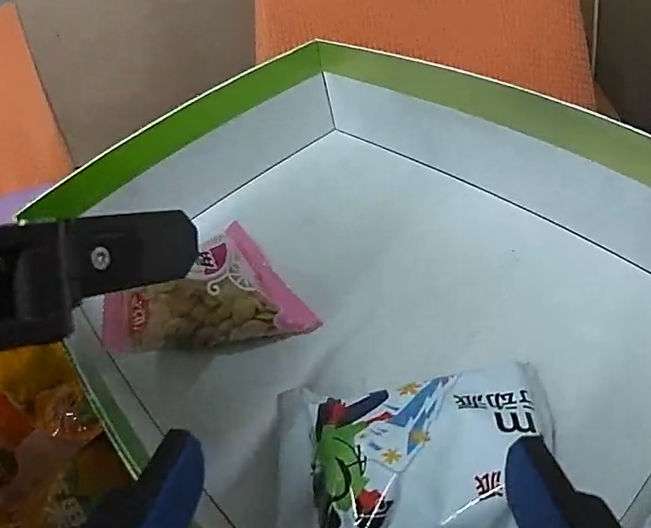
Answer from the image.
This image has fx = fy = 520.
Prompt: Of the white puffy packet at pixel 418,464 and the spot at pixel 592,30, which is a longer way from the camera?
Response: the spot at pixel 592,30

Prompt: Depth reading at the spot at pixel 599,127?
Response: 18.8 centimetres

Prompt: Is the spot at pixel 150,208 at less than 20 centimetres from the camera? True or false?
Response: false

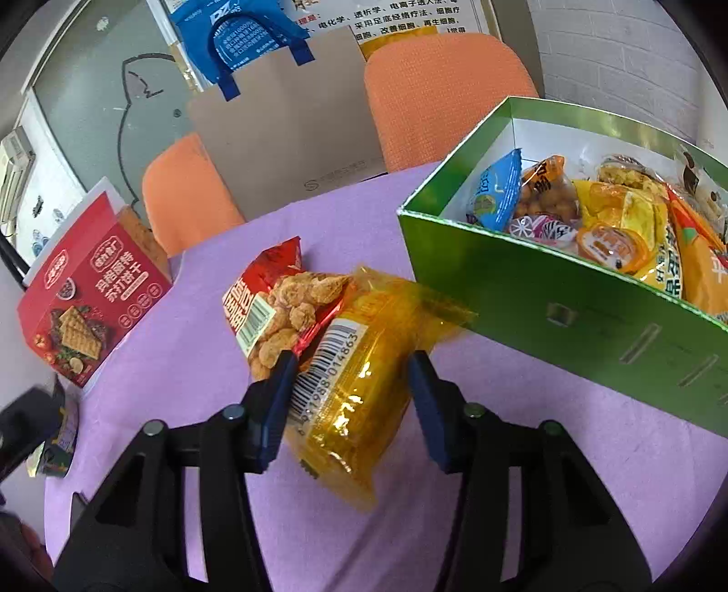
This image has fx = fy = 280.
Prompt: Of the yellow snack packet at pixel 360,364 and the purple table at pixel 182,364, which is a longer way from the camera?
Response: the purple table

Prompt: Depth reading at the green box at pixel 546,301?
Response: 8.4 centimetres

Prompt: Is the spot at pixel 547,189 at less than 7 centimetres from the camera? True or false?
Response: false

